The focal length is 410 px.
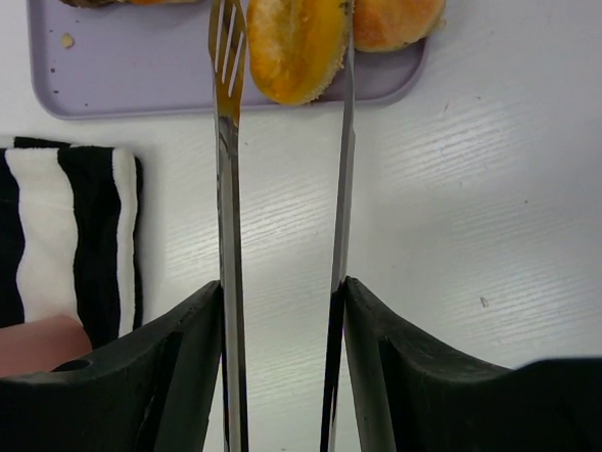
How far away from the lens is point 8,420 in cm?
4.2

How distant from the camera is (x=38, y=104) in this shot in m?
0.337

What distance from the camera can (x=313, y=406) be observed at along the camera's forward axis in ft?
0.963

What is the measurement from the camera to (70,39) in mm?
319

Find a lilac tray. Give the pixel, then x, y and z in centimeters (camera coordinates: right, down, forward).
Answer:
[123, 70], at (-13.6, -11.9, 30.8)

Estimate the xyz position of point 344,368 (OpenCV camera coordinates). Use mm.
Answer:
(31, 102, 285)

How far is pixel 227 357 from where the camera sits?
0.447 ft

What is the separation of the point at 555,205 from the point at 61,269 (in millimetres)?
365

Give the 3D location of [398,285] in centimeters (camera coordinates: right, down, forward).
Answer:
(6.5, 4.0, 27.0)

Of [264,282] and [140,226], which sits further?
[140,226]

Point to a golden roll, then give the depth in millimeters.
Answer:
(297, 37), 219 millimeters

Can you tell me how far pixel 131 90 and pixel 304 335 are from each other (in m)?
0.226

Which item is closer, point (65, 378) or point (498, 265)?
point (65, 378)

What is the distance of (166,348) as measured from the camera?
85mm

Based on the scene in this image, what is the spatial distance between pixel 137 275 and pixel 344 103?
0.687 ft

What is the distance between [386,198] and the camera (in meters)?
0.268

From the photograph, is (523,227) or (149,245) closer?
(523,227)

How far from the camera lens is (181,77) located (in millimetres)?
296

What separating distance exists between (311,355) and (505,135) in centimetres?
19.4
